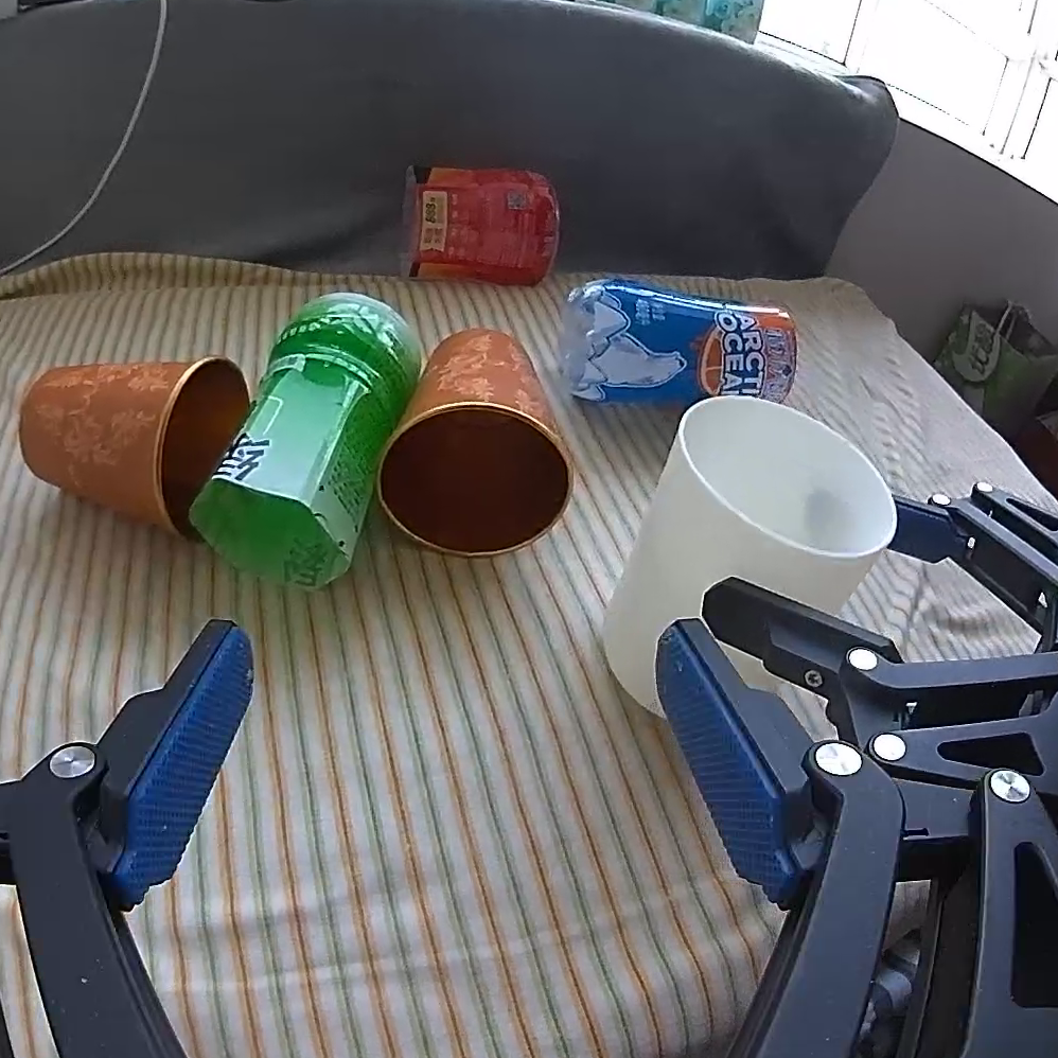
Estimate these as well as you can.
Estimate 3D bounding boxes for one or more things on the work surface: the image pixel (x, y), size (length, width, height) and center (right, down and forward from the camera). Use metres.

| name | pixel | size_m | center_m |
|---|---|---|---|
| green plastic bottle | [287, 501] | [0.106, 0.059, 0.062] | [-0.081, -0.034, 0.243] |

